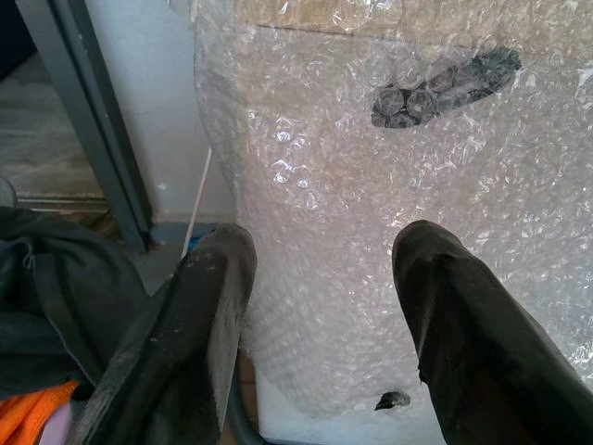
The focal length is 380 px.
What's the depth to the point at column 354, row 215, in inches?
7.1 in.

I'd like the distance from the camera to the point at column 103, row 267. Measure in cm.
24.3 cm.

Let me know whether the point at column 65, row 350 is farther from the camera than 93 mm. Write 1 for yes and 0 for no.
1

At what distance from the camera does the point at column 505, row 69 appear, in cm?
13.8 cm.

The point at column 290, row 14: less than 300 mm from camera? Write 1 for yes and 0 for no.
1

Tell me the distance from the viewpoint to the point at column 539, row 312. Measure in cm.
20.8 cm.

